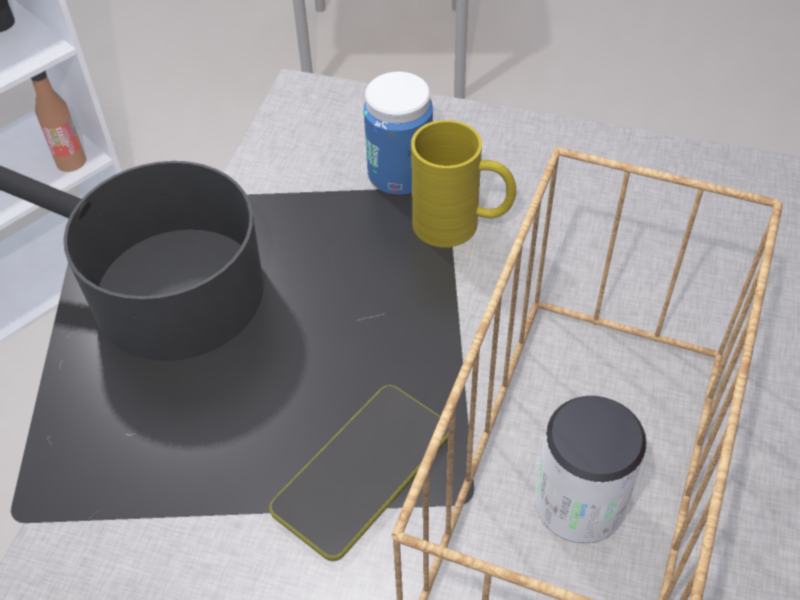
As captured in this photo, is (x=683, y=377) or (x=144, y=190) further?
(x=144, y=190)

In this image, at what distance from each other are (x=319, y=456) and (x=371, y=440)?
4.6 cm

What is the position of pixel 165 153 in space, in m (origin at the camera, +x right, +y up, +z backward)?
(-0.571, 0.357, -2.419)

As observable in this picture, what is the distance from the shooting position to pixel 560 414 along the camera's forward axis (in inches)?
29.40

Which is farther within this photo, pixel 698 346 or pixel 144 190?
pixel 144 190

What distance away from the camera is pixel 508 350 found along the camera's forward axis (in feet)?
2.764

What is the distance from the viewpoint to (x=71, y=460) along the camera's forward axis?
85.7 centimetres

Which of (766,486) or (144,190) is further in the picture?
(144,190)

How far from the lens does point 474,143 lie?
0.954 meters

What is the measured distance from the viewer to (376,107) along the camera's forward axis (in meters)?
0.965

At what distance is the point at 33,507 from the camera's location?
0.829m

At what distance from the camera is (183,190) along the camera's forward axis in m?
0.976

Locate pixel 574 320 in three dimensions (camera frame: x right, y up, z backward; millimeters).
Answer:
(165, -19, -940)

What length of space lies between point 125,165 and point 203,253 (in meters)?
1.499

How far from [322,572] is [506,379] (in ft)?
0.758

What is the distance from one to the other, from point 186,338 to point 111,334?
75mm

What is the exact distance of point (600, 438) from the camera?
2.405ft
